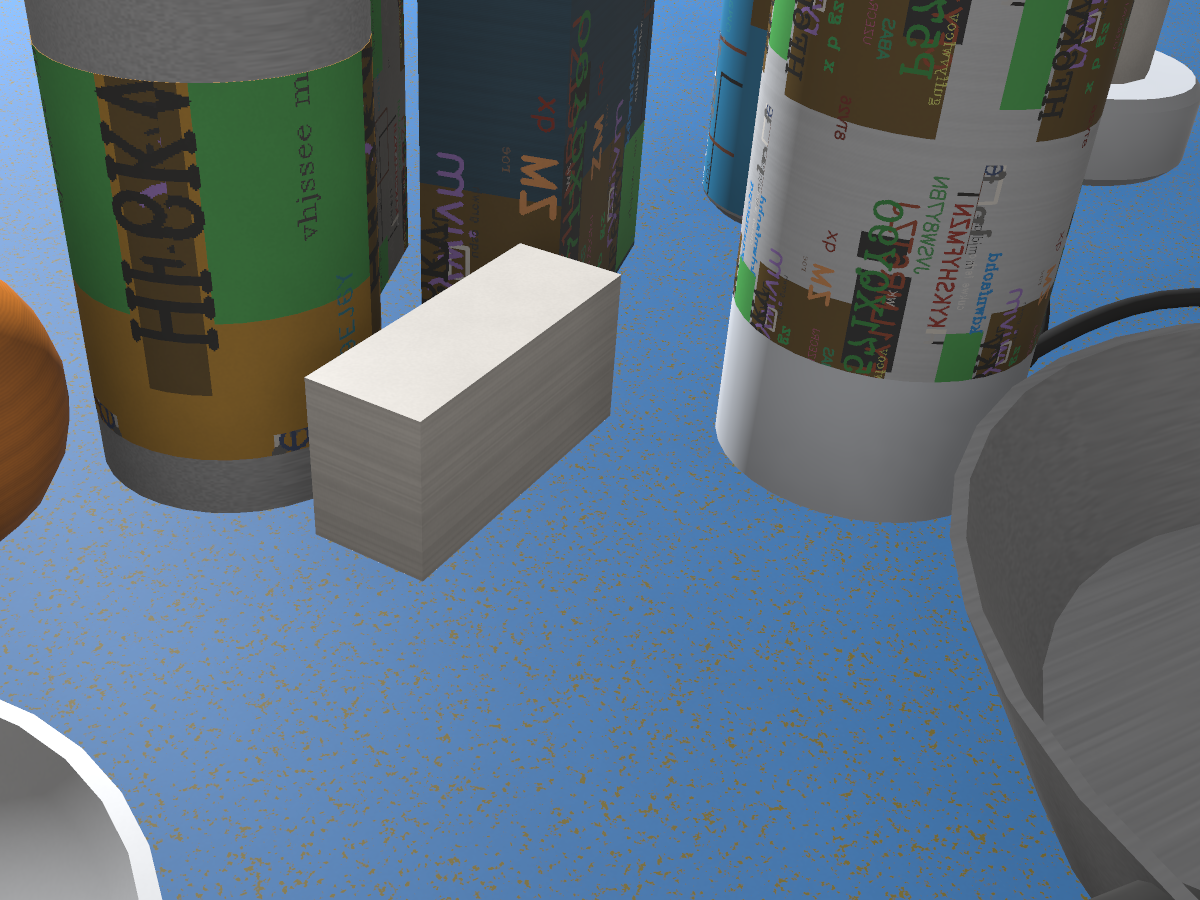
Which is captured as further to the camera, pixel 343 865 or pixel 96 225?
pixel 96 225

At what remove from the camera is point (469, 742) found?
25.0cm

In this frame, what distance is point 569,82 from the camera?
31.9cm

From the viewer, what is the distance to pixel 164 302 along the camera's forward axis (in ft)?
0.900

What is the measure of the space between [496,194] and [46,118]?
0.366 ft

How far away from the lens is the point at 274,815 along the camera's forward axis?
0.762 feet

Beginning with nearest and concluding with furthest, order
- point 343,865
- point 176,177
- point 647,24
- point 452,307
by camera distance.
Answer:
point 343,865, point 176,177, point 452,307, point 647,24

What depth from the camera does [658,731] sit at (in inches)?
10.05

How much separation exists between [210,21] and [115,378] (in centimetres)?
8.8

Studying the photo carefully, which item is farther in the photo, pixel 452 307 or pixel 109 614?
pixel 452 307

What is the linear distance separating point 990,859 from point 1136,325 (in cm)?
23.7

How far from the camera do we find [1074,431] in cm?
29.7

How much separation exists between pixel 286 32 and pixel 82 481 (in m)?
0.124

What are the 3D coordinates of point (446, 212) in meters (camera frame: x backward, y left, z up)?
(-0.345, 0.041, 0.063)

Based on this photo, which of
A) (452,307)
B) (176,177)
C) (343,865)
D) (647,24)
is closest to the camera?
(343,865)

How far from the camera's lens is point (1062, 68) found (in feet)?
0.853

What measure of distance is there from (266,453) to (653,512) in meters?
0.092

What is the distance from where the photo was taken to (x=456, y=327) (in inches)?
11.79

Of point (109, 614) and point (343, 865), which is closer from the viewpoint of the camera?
point (343, 865)

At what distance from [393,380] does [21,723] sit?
10.3 centimetres

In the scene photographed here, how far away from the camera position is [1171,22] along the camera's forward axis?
29.08 inches

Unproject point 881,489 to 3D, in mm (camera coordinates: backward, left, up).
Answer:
(-313, -68, -9)

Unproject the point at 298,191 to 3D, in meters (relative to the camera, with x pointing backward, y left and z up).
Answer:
(-0.269, 0.062, 0.054)
